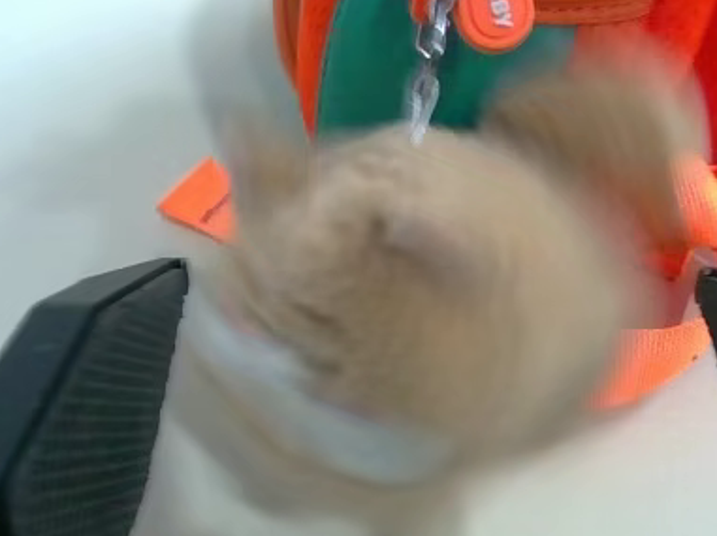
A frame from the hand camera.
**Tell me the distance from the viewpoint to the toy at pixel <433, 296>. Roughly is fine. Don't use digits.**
four inches

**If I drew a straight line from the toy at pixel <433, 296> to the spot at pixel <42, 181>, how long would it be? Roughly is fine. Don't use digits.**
six inches

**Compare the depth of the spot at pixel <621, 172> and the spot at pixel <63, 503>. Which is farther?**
the spot at pixel <621, 172>

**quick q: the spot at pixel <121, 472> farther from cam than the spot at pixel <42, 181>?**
nope

